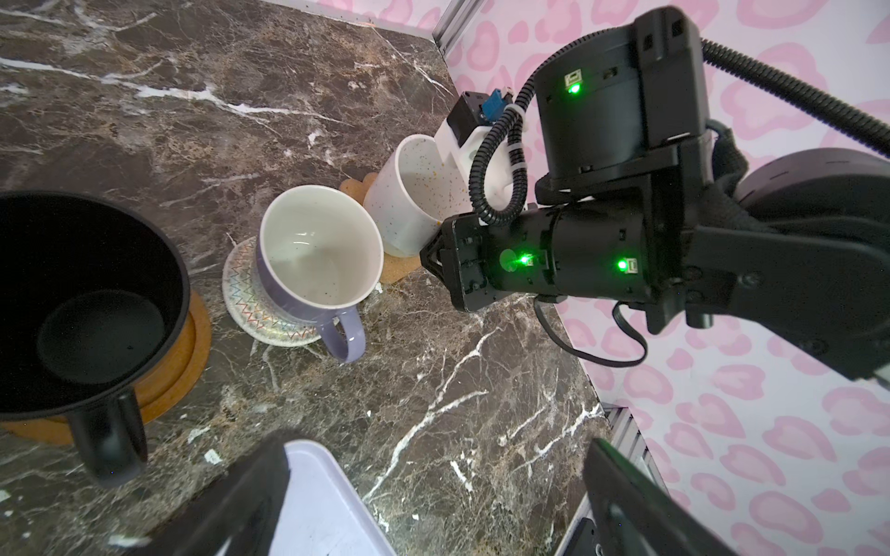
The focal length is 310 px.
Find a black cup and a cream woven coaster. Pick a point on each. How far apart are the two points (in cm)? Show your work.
Black cup: pixel (86, 309), depth ~ 19.9 cm
Cream woven coaster: pixel (242, 288), depth ~ 26.0 cm
Gap across the image ~ 6.4 cm
Depth gap = 26.0 - 19.9 = 6.1 cm
Total distance = sqrt(gap across the image**2 + depth gap**2) = sqrt(6.4**2 + 6.1**2) = 8.8 cm
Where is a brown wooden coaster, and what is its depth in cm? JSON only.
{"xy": [184, 355], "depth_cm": 22.4}
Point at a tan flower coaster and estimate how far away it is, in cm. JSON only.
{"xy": [399, 269], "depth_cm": 35.7}
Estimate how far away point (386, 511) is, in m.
0.280
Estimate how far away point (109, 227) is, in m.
0.157
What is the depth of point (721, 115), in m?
0.380
